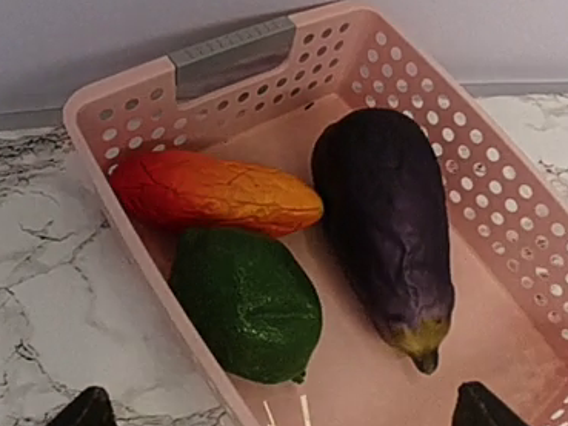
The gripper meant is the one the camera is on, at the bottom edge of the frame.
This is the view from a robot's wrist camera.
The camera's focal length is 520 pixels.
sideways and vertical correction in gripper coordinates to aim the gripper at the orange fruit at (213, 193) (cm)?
3.4 centimetres to the left, 4.1 centimetres down.
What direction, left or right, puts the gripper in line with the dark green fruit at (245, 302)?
Left.
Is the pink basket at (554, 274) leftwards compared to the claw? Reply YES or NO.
NO.
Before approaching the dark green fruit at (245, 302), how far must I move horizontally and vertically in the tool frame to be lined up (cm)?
1.6 centimetres to the left, 6.7 centimetres down.
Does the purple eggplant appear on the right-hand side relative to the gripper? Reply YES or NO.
YES.
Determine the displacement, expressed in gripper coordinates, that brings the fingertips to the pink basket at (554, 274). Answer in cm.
16.5 centimetres to the right, 10.0 centimetres down, 15.8 centimetres forward.
